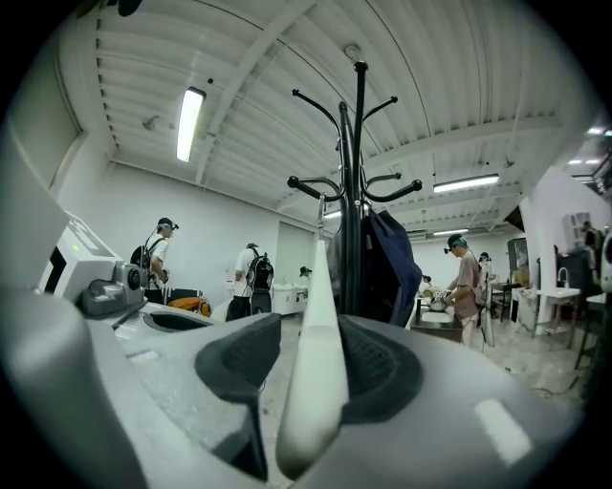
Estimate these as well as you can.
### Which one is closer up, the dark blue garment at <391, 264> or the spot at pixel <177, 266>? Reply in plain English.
Between the dark blue garment at <391, 264> and the spot at pixel <177, 266>, the lens is nearest to the dark blue garment at <391, 264>.

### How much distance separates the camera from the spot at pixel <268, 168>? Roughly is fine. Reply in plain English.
The distance between the lens and the spot at pixel <268, 168> is 2.4m.

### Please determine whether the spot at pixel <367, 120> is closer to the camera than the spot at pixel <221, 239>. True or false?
true

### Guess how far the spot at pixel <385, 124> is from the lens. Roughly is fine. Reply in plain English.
The distance between the lens and the spot at pixel <385, 124> is 1.3m.

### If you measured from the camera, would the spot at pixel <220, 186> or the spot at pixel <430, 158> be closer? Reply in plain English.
Of the spot at pixel <220, 186> and the spot at pixel <430, 158>, the one in front from the camera's view is the spot at pixel <430, 158>.

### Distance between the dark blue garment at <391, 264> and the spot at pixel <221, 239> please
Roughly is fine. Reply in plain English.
The actual distance between the dark blue garment at <391, 264> and the spot at pixel <221, 239> is close to 3.2m.

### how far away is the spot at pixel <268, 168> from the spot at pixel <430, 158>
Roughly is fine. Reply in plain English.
A straight line from the spot at pixel <430, 158> to the spot at pixel <268, 168> would be 2.7m long.

